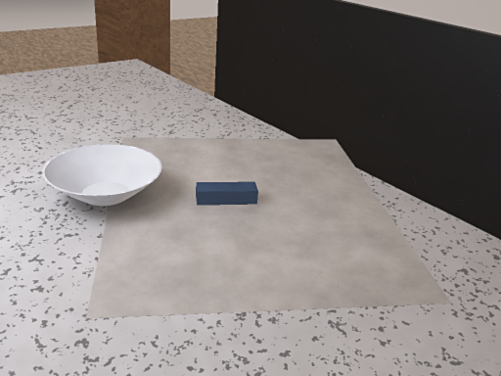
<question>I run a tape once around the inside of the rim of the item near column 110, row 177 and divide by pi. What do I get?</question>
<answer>approx. 5.9 in</answer>
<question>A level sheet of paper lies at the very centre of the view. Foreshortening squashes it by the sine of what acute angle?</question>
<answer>approx. 28 deg</answer>
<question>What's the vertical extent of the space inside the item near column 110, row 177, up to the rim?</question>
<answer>approx. 1.6 in</answer>
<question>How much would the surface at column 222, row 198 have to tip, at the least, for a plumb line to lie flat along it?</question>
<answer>approx. 0 deg</answer>
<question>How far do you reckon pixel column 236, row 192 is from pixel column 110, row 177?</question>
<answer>approx. 7.4 in</answer>
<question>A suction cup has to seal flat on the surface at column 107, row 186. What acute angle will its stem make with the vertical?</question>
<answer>approx. 1 deg</answer>
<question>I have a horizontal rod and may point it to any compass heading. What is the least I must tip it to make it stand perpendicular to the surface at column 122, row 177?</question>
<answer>approx. 51 deg</answer>
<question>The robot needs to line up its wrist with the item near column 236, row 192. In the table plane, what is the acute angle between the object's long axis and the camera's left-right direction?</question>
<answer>approx. 9 deg</answer>
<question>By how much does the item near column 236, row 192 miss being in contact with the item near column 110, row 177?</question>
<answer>approx. 2.0 in</answer>
